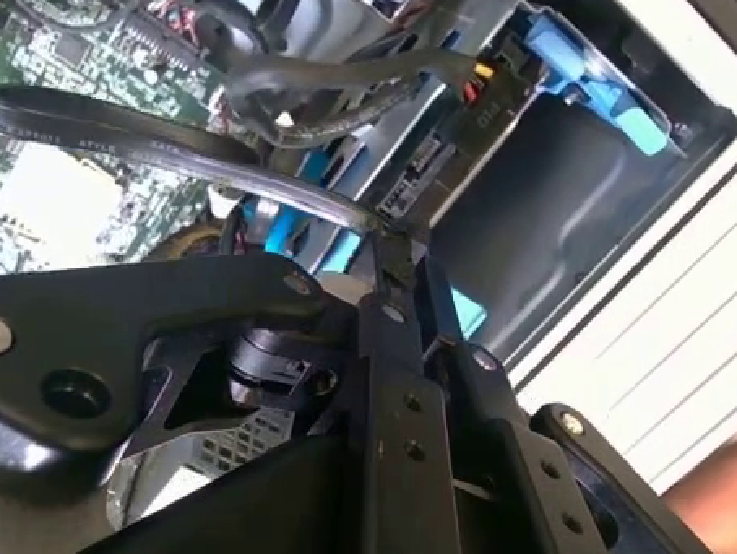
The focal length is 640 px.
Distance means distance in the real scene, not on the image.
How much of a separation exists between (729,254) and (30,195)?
379 millimetres

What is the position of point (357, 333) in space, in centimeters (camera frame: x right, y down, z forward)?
(-0.2, 1.0, 10.8)

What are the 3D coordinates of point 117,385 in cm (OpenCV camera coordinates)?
(-2.8, 1.2, 7.2)

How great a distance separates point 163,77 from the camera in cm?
28.9

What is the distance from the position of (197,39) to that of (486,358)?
218 millimetres

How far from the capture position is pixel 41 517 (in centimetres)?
6.4

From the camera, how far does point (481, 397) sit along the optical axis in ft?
0.36

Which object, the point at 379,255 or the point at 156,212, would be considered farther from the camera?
the point at 156,212

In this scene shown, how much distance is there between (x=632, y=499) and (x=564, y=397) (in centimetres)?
32.9

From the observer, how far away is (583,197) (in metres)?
0.22

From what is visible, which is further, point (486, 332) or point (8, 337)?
point (486, 332)

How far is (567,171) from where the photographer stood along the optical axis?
24.0 centimetres

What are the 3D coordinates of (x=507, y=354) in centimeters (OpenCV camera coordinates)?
(4.5, 2.5, 20.5)

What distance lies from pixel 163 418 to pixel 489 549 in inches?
1.94

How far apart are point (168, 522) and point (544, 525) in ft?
0.14

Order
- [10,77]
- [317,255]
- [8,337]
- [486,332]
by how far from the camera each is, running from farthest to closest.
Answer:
[10,77], [486,332], [317,255], [8,337]

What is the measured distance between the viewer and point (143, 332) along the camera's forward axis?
81 millimetres

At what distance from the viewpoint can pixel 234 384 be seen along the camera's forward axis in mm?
104

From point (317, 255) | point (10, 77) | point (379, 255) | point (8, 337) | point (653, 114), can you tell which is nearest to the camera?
point (8, 337)

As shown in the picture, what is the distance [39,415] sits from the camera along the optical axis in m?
0.06

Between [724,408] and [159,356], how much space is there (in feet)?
1.47

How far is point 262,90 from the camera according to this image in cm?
14.2
